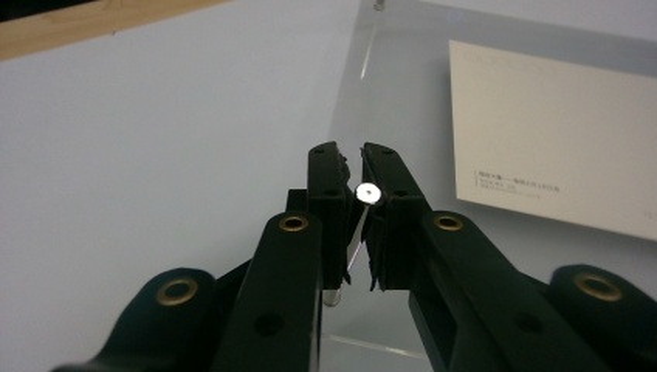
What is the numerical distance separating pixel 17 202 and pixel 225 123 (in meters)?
0.12

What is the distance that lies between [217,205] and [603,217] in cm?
20.2

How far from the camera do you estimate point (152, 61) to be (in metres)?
0.24

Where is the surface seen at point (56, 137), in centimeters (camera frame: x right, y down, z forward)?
(-16.5, -3.0, 20.2)

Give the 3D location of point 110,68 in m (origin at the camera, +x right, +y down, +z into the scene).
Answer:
(-0.156, -0.084, 0.239)

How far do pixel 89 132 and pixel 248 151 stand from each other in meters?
0.10

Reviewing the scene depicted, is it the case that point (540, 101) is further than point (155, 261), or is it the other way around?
point (540, 101)

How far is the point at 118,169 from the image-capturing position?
19.0cm

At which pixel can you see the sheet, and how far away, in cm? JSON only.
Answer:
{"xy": [402, 99], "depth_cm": 22.7}

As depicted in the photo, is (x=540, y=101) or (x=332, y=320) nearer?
(x=332, y=320)

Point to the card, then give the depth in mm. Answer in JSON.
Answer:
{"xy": [558, 163], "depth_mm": 193}

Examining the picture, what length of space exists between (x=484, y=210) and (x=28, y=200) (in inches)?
9.56

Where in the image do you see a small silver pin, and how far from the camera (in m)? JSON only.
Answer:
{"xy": [368, 192], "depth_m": 0.088}

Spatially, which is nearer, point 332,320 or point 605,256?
point 332,320

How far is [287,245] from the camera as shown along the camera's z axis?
0.228 feet

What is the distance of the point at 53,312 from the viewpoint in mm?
146

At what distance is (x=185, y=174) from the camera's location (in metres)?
0.19

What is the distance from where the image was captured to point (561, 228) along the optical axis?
0.18 metres

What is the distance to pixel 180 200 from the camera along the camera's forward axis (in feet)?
0.59

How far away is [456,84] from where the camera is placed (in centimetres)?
22.5
